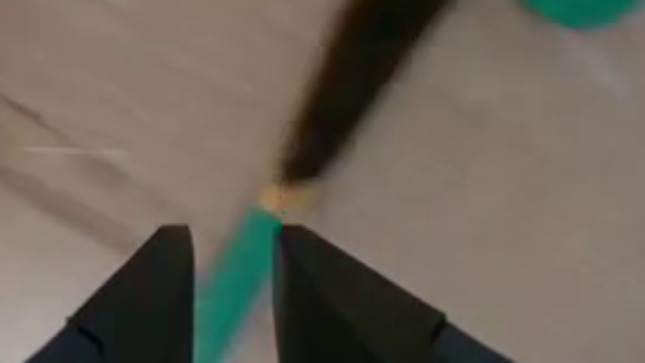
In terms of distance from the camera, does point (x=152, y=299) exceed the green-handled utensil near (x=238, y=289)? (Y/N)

N.

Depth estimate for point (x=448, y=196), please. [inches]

Around 5.7 inches.

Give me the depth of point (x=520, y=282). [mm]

Around 150 millimeters.

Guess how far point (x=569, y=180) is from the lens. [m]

Around 0.142 meters.

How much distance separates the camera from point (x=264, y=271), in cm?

Around 15.3 centimeters.

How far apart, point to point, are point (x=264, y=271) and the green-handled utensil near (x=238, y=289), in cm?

Around 0.7 centimeters.

